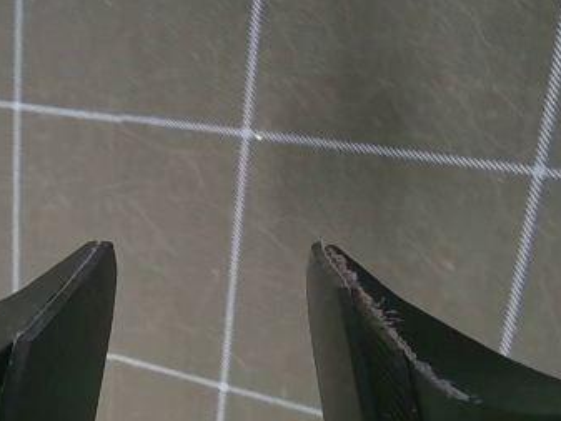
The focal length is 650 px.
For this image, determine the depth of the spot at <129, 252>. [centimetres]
27.8 centimetres
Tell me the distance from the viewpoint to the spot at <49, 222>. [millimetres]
287 millimetres
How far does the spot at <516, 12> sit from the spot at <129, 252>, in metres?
0.176 metres
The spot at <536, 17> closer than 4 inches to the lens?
no
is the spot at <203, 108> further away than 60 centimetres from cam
no
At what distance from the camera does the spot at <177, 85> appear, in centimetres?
25.6 centimetres
